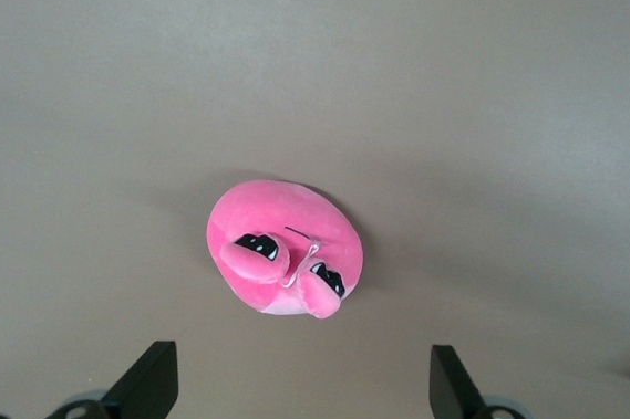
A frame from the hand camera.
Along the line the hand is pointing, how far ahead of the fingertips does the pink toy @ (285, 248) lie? About 25 centimeters.
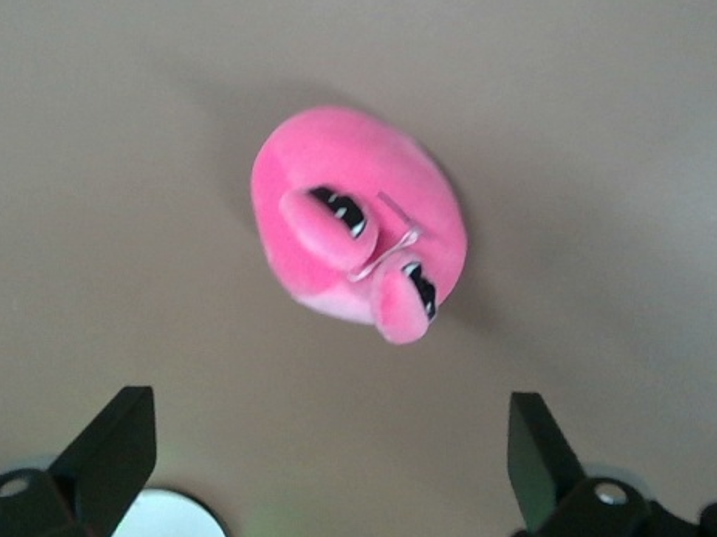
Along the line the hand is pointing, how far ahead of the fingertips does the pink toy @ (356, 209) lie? About 22 centimeters.
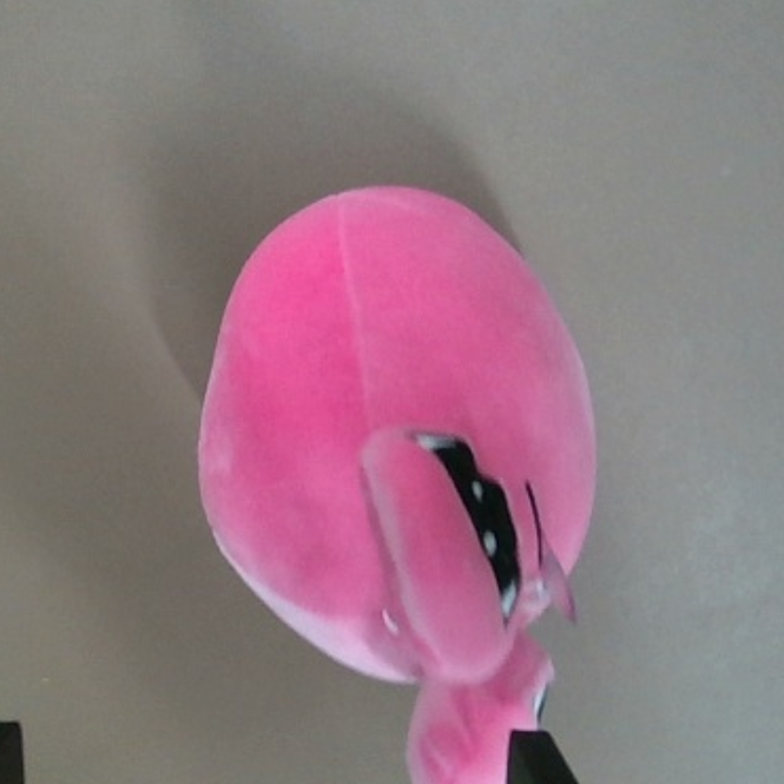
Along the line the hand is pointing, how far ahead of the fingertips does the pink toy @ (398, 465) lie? About 3 centimeters.
